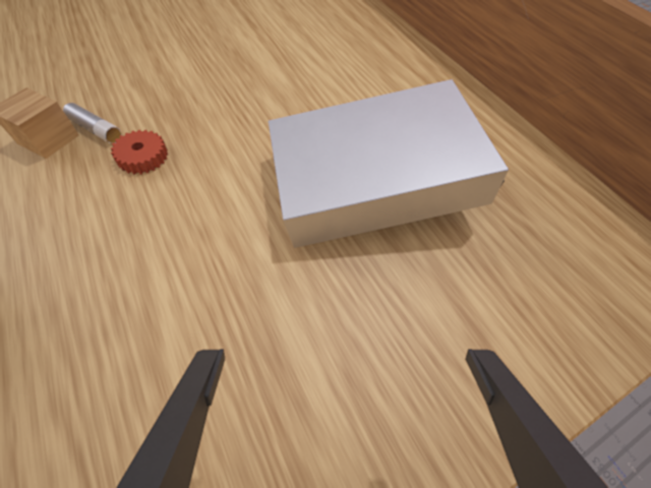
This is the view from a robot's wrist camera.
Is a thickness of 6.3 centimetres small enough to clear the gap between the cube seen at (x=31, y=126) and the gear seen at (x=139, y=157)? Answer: No.
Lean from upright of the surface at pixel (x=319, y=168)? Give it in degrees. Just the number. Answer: 80
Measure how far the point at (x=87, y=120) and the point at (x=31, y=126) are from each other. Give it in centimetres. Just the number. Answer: 3.7
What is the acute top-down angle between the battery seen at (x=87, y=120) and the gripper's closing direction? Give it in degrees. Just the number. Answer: 33
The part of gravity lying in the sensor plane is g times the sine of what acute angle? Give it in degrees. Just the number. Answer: 32
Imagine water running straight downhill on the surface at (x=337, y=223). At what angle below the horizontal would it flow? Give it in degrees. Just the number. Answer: 90
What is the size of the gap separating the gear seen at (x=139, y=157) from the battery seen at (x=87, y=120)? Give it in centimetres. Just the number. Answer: 0.9
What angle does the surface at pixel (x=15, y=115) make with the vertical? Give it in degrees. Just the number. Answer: 90
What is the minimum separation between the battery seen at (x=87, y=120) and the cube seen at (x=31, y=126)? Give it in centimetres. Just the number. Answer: 0.5
